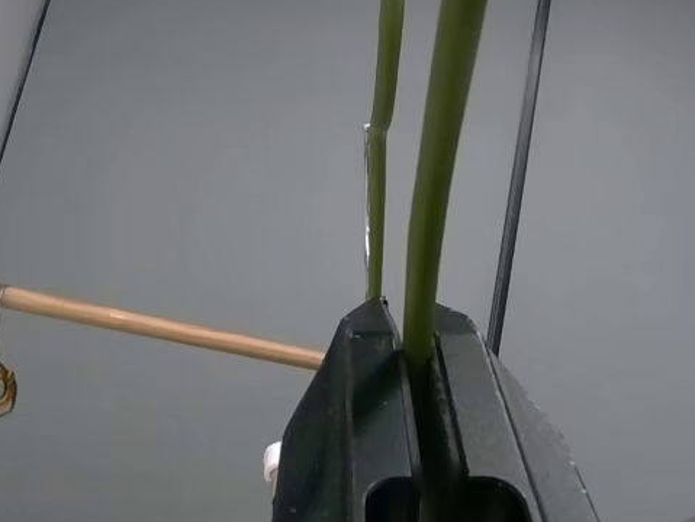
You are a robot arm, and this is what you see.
In this image, is the point at (421, 257) over 6 centimetres away from the camera? Yes or no?
Answer: Yes.
Please report the distance between the lens and the point at (305, 429).
Answer: About 7.0 centimetres.
How much is the distance from the point at (546, 483) to the point at (428, 186)?
Answer: About 3.8 centimetres.
How far does the point at (546, 483) lie from the point of view of this shot?
Answer: About 6.2 centimetres.
Checking: how far is the point at (428, 186) from my camera right now?
Answer: About 7.4 centimetres.
